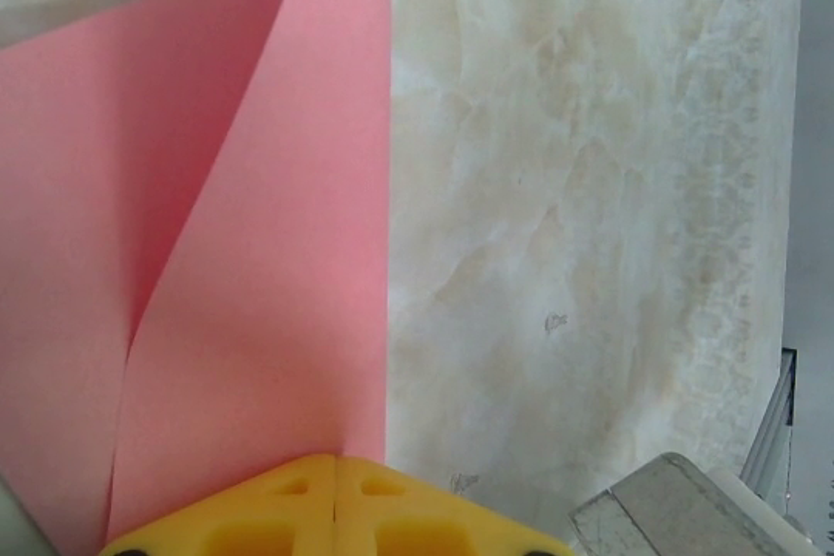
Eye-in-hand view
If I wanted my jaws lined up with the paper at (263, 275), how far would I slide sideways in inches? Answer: 0.4 inches left
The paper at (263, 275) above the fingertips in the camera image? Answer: yes
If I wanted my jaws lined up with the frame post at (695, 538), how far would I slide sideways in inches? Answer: 2.0 inches right
